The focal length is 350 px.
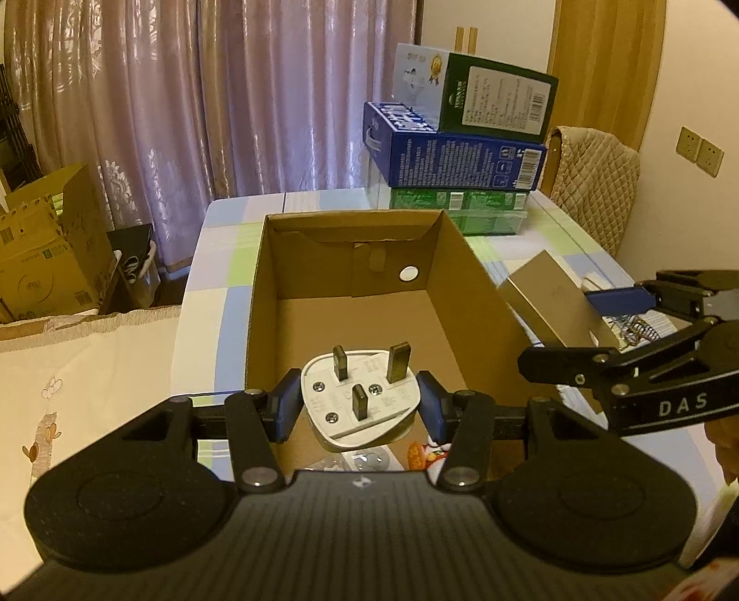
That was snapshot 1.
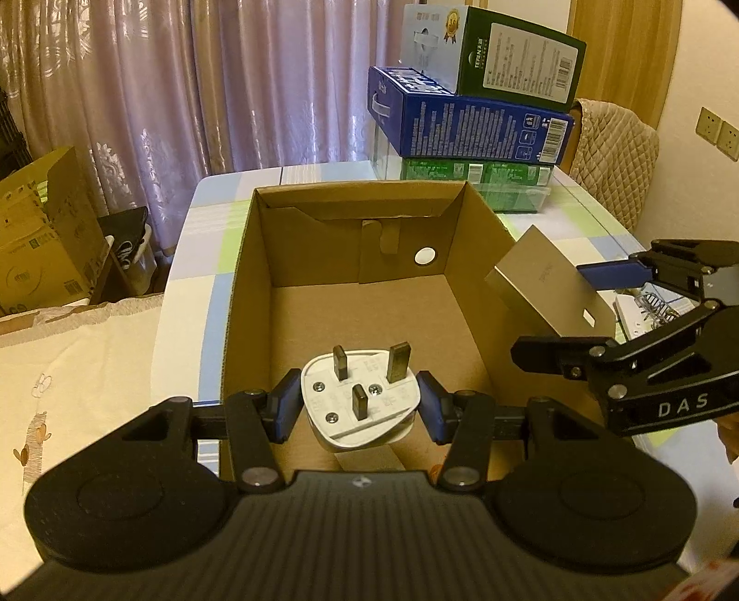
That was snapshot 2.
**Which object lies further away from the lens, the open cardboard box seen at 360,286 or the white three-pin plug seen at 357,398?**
open cardboard box

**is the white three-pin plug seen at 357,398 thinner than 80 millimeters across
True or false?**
True.

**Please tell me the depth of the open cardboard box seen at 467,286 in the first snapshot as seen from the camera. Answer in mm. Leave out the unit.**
355

